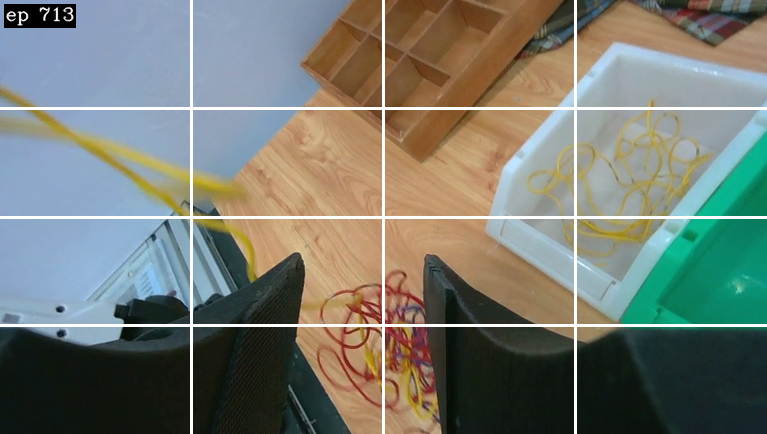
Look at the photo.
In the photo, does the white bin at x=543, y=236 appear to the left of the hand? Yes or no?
no
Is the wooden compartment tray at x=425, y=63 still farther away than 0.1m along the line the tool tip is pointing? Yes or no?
yes
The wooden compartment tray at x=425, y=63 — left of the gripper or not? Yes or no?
no
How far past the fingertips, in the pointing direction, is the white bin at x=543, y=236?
roughly 0.102m
